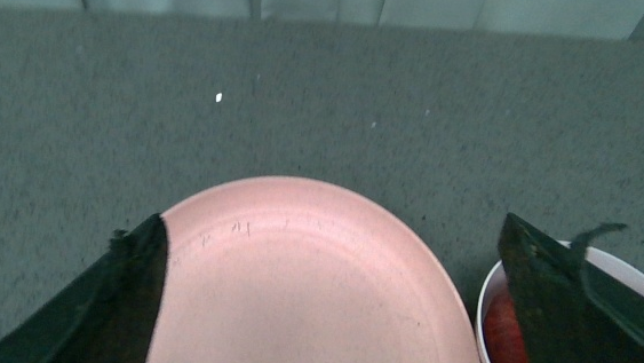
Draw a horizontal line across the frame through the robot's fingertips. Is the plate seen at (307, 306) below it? yes
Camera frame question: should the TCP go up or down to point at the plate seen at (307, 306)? down
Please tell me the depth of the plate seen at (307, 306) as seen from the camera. 11.5 inches
